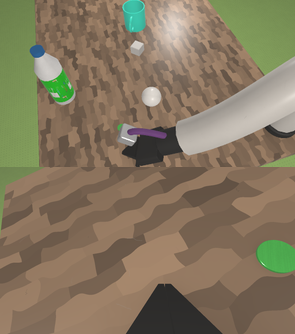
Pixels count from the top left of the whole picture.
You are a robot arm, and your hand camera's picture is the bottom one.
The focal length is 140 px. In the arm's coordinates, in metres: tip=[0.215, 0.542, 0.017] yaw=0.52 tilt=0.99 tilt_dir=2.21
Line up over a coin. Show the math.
Coin: at (276, 256)
Spot straight below the gripper: (164, 287)
Offset right in the picture ≈ 0.068 m
Offset up in the picture ≈ 0.015 m
Picture right, in the arm's axes = (cos(yaw), sin(yaw)) = (cos(0.52), sin(0.52)) = (0.868, 0.497)
Picture up, in the arm's axes = (-sin(yaw), cos(yaw)) = (-0.497, 0.868)
Move = offset right × picture right + offset up × picture up = 0.068 × (0.868, 0.497) + 0.015 × (-0.497, 0.868) = (0.052, 0.047) m
Goal = tip + move = (0.215, 0.542) + (0.052, 0.047) = (0.267, 0.589) m
Length of the move = √(0.052² + 0.047²) = 0.070 m
Lined up already (within 0.02 m)? 0.070 ≥ 0.02, so no
